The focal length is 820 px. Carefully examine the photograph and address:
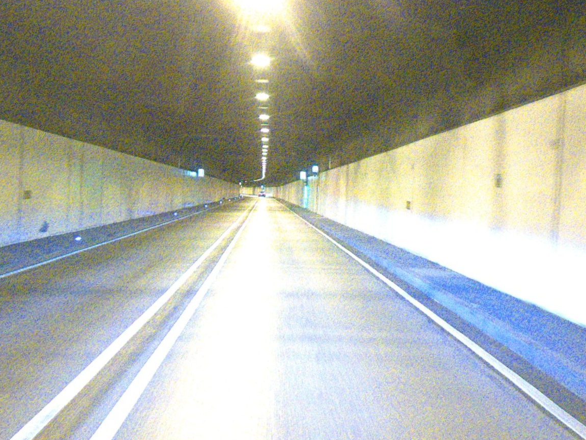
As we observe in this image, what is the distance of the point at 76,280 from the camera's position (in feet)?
46.2

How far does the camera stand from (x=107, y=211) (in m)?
30.5

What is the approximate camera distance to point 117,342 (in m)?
8.29

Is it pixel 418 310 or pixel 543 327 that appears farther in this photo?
pixel 418 310

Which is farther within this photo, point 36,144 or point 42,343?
point 36,144

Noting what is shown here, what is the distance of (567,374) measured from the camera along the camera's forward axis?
6931 mm

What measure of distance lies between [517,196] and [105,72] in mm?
16479

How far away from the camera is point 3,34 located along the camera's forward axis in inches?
700

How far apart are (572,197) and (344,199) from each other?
92.6ft

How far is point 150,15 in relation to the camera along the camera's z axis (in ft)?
54.4

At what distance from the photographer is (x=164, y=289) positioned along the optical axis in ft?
43.0

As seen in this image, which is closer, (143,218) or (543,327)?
(543,327)

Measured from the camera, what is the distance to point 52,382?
659 cm

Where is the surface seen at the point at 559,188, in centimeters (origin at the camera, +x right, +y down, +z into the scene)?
(332, -38, 1019)

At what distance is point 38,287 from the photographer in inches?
510

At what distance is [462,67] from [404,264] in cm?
382

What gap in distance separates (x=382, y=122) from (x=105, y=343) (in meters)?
19.3

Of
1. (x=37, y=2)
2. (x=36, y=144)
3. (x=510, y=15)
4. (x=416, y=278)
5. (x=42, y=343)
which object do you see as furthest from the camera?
(x=36, y=144)

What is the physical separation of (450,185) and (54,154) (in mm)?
11635

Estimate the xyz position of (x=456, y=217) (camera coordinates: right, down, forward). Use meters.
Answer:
(3.13, -0.05, 15.74)

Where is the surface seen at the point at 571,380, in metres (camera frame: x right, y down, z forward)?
(2.30, 1.26, 6.80)

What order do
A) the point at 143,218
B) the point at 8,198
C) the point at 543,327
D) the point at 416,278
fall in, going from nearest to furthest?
1. the point at 543,327
2. the point at 416,278
3. the point at 8,198
4. the point at 143,218

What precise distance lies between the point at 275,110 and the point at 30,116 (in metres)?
14.9
